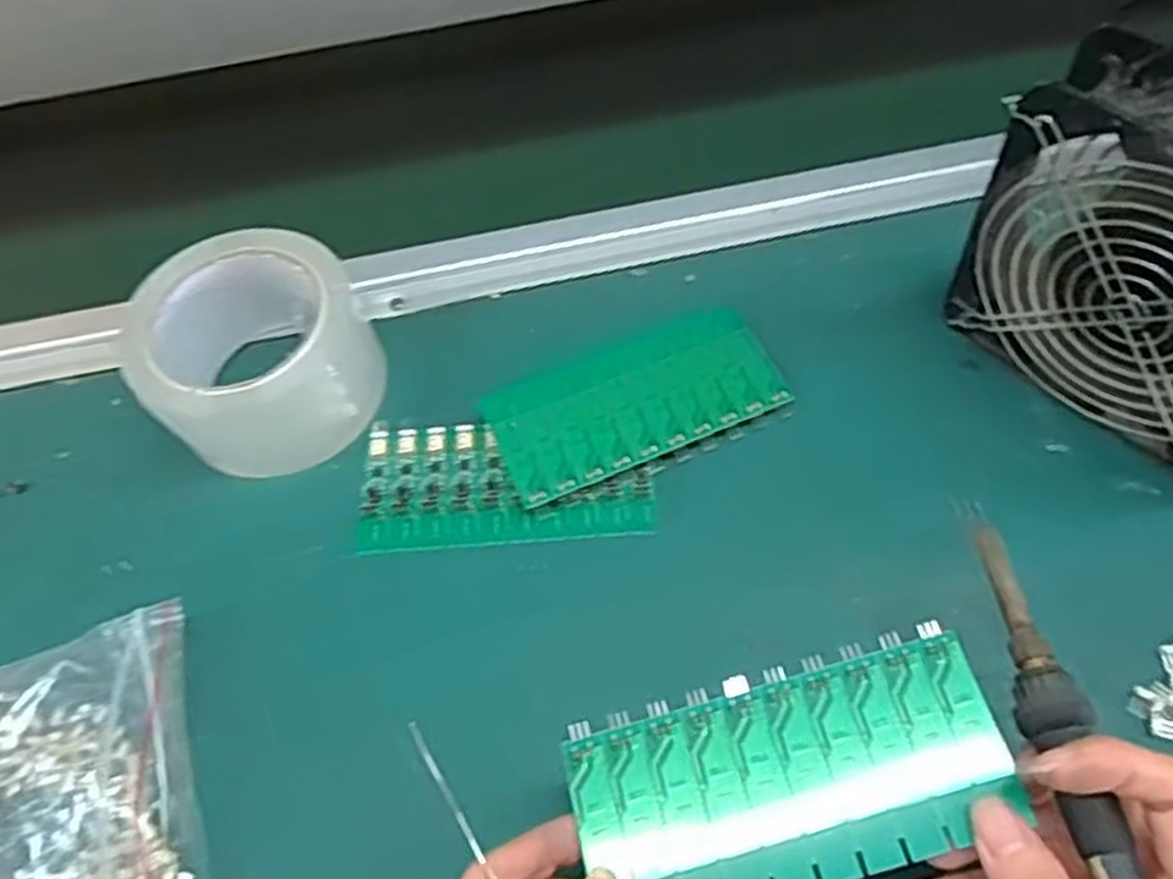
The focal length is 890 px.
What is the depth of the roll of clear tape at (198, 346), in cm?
43.0
